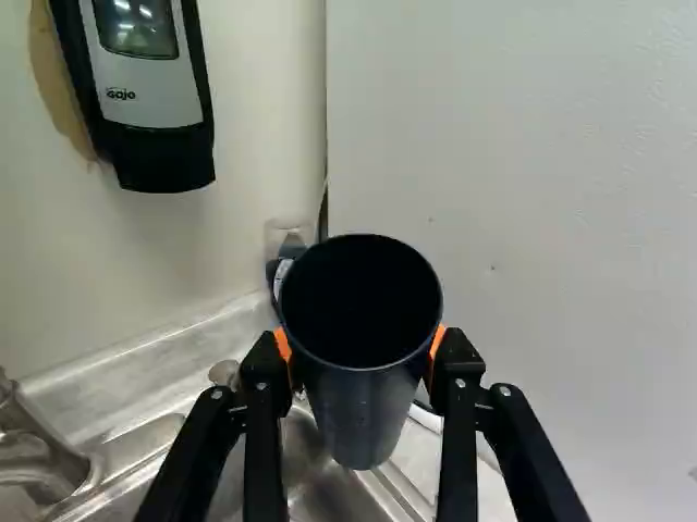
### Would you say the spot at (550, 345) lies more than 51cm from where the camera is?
no

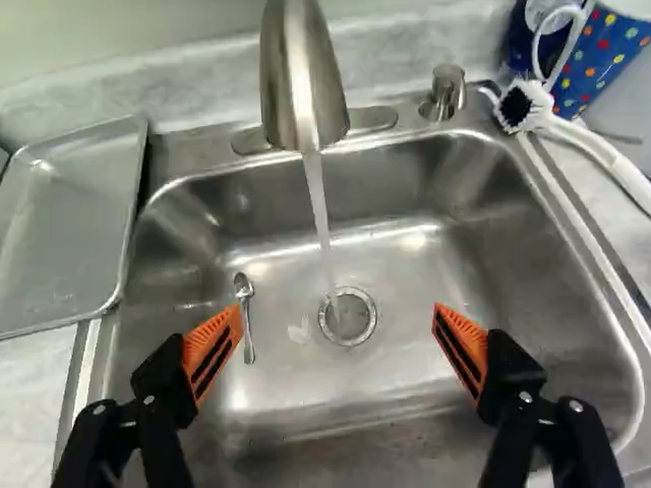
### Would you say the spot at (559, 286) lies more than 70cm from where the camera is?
no

